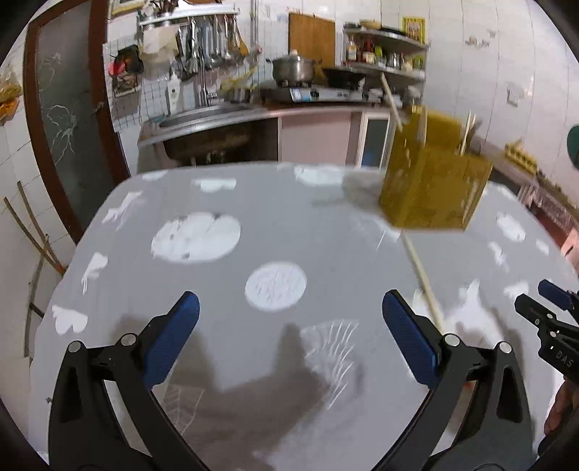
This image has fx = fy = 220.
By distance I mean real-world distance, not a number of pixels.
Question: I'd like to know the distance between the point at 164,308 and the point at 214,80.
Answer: Approximately 137.2 cm

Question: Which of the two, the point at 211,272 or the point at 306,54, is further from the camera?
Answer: The point at 306,54

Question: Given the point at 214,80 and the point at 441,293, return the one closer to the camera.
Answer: The point at 441,293

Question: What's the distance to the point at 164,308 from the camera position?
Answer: Approximately 18.7 cm

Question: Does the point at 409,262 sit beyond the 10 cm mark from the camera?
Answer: Yes

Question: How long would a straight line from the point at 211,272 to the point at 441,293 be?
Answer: Approximately 26.1 cm

